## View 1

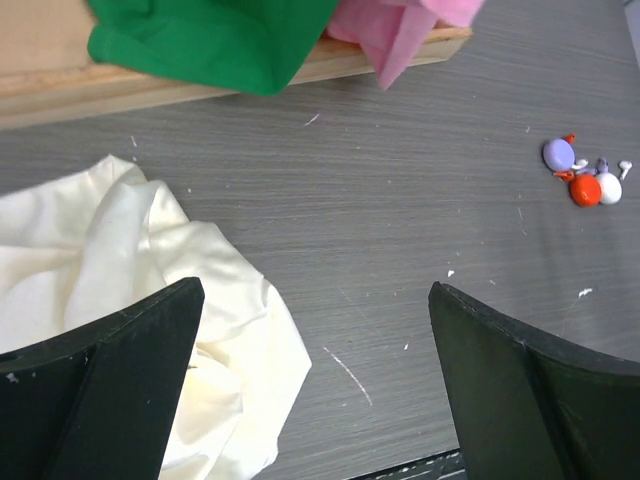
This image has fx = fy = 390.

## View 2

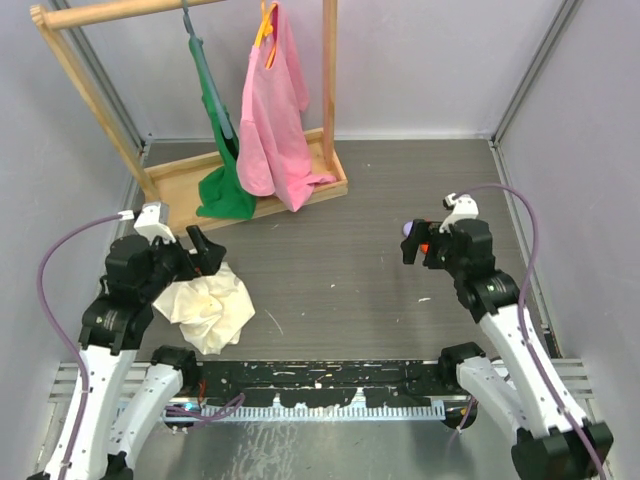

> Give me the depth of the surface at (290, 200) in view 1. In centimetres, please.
About 40.9 cm from the camera.
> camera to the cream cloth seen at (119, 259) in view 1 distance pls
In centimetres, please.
The cream cloth seen at (119, 259) in view 1 sits about 25.5 cm away.
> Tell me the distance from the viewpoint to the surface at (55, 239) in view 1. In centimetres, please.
About 30.7 cm from the camera.
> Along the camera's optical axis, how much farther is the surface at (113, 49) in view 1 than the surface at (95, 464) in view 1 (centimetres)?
Roughly 23.1 cm farther from the camera.
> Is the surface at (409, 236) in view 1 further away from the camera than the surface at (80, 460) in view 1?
Yes.
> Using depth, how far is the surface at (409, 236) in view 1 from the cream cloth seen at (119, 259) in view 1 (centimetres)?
It's about 31.0 cm.
